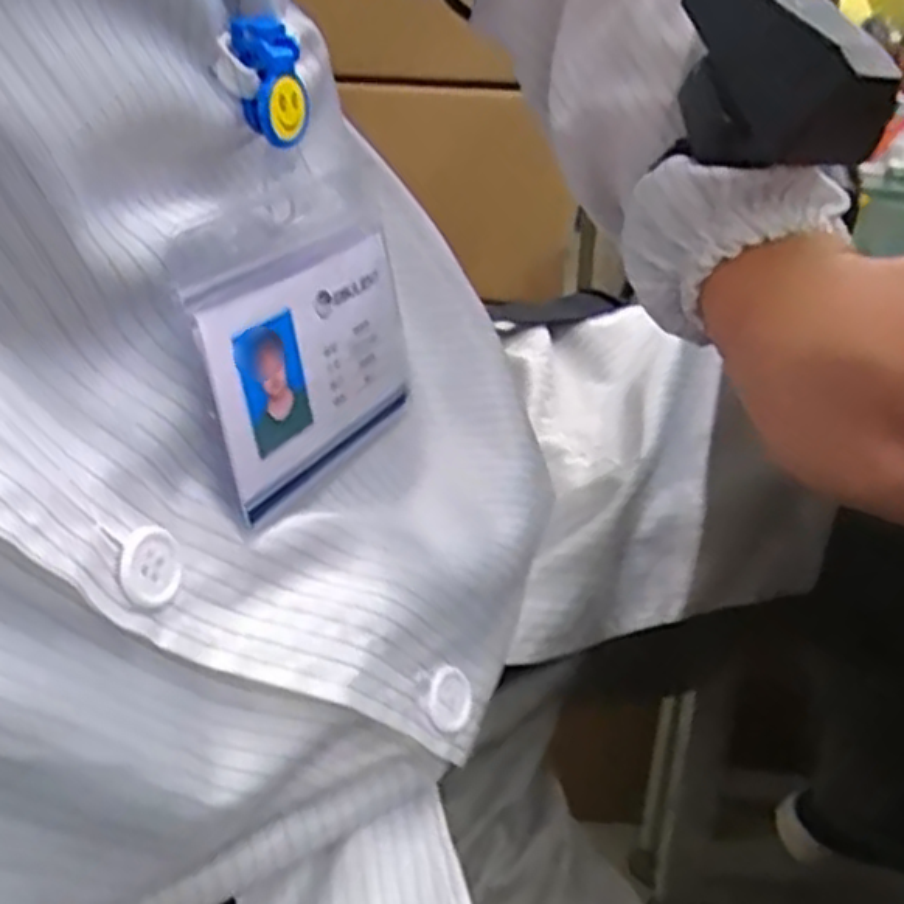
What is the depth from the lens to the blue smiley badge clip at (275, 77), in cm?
24.8
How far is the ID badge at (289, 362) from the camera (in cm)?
28.1
